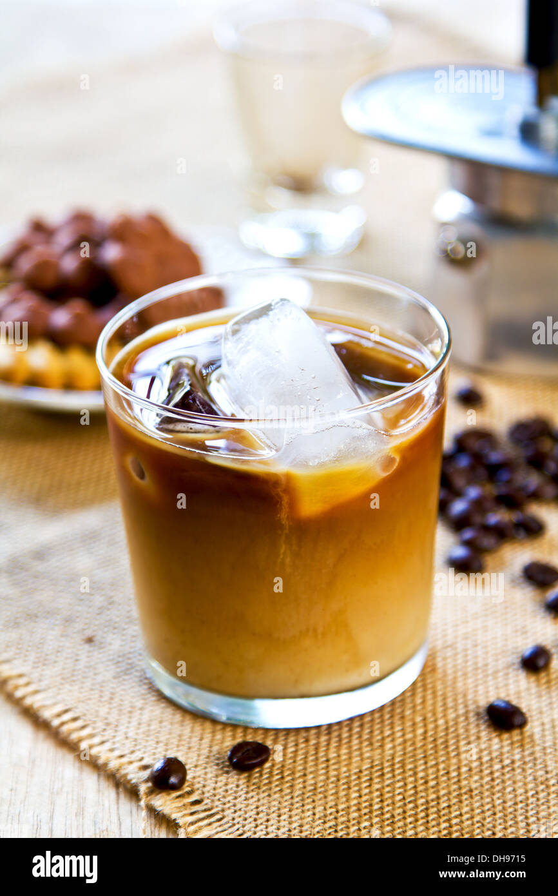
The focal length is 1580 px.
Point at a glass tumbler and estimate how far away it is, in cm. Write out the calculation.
Pixel: (279, 497)
Edge pixels: (276, 268), (287, 726)
Apparent size = √((287 − 276)² + (726 − 268)²) = 458 px
Physical size ≈ 10.5 cm
Depth = focal length × physical size ÷ apparent size = 1580 × 10.5 ÷ 458 = 36.2 cm
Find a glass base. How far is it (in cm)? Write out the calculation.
Pixel: (288, 706)
Edge pixels: (165, 695), (412, 682)
Apparent size = √((412 − 165)² + (695 − 682)²) = 247 px
Physical size ≈ 6.0 cm
Depth = focal length × physical size ÷ apparent size = 1580 × 6.0 ÷ 247 = 38.4 cm
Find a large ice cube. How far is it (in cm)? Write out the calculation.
Pixel: (293, 385)
Edge pixels: (239, 314), (343, 454)
Apparent size = √((343 − 239)² + (454 − 314)²) = 174 px
Physical size ≈ 3.9 cm
Depth = focal length × physical size ÷ apparent size = 1580 × 3.9 ÷ 174 = 35.4 cm
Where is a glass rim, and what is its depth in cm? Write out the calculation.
Pixel: (270, 271)
Edge pixels: (95, 352), (450, 333)
Apparent size = √((450 − 95)² + (352 − 333)²) = 356 px
Physical size ≈ 8.3 cm
Depth = focal length × physical size ÷ apparent size = 1580 × 8.3 ÷ 356 = 36.8 cm
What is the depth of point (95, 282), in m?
0.516
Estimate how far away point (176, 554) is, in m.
0.360
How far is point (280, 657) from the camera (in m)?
0.364
